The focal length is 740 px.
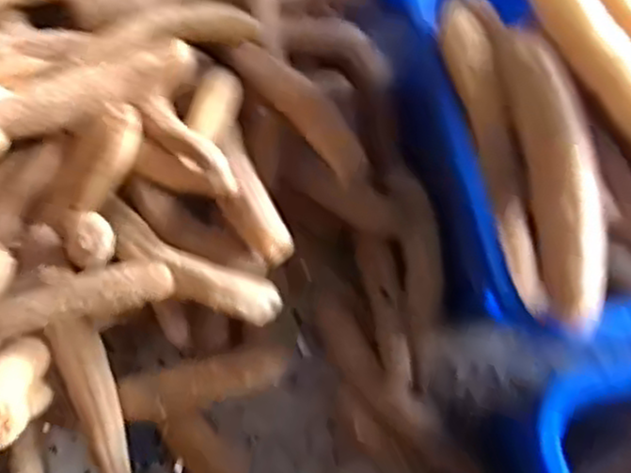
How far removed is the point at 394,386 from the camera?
1.329m

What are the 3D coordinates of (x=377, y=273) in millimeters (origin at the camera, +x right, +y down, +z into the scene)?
(94, 60, 1339)

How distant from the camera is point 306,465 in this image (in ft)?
4.521

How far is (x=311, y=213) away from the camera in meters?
1.357

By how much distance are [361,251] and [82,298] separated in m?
0.521

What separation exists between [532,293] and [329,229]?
1.195ft

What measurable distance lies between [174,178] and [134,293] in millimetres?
200

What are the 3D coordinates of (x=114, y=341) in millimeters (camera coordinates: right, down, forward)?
(-385, 200, 1373)

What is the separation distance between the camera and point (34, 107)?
1115mm

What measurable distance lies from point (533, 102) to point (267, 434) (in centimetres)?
73.3

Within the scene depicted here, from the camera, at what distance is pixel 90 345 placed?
46.44 inches

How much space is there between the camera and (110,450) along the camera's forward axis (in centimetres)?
117.6

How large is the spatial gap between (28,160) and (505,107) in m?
0.736

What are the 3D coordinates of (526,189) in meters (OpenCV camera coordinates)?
(0.272, -0.068, 1.087)

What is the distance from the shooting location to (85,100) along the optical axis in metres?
1.151

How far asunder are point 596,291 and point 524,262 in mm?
119

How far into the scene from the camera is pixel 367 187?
4.338 ft

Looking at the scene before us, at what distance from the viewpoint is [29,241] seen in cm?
114.5
